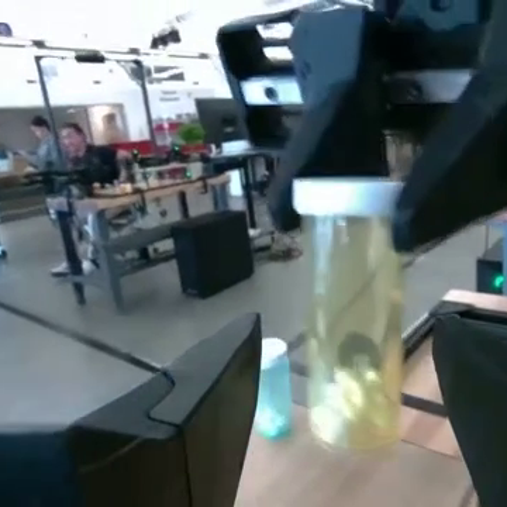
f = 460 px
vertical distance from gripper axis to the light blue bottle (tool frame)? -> down: 12.6 centimetres
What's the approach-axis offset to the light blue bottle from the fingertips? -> 15.2 centimetres
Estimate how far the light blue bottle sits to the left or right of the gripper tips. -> left: 3.6 centimetres
